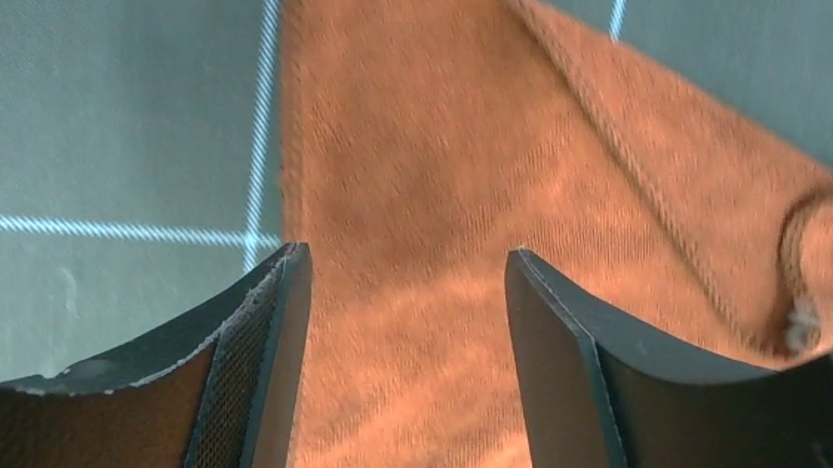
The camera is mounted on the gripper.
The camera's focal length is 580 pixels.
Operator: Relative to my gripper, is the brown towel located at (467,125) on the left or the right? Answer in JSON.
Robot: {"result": "right"}
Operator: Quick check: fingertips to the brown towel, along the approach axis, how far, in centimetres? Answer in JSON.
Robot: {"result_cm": 4.7}
